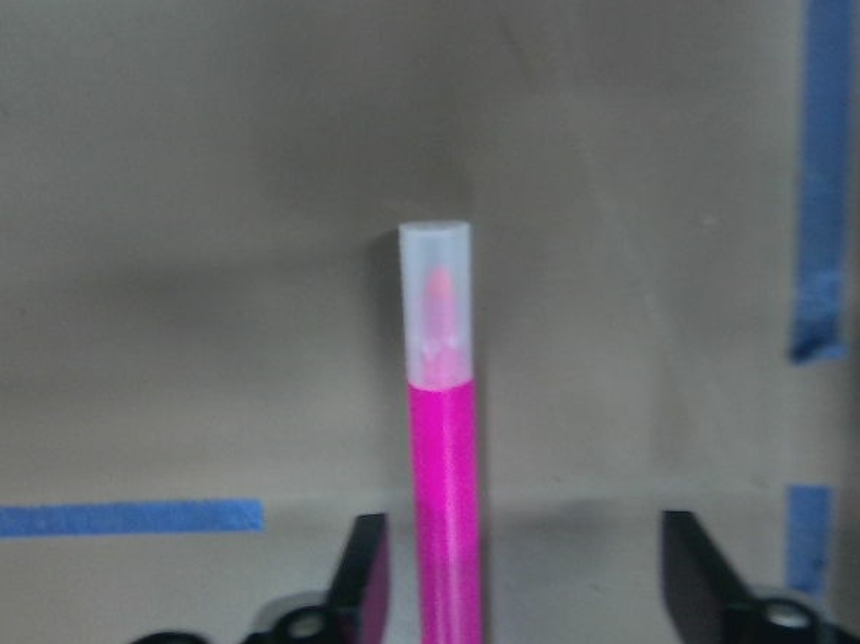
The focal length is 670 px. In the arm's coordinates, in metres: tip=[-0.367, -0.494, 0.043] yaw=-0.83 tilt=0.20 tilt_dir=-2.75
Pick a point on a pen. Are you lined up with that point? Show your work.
Pen: at (446, 504)
Spot straight below the gripper: (522, 460)
Offset right in the image: about -0.020 m
Offset up in the image: about -0.006 m
Image right, in the arm's axes = (cos(yaw), sin(yaw)) = (cos(-0.83), sin(-0.83)) = (0.675, -0.738)
Image up, in the arm's axes = (-sin(yaw), cos(yaw)) = (0.738, 0.675)
Move = offset right * image right + offset up * image up = -0.020 * (0.675, -0.738) + (-0.006) * (0.738, 0.675) = (-0.018, 0.011) m
Goal = tip + move = (-0.367, -0.494) + (-0.018, 0.011) = (-0.385, -0.483) m
Distance to move = sqrt((-0.018)^2 + 0.011^2) = 0.021 m
Lined up (within 0.02 m)? 0.021 >= 0.02, so no
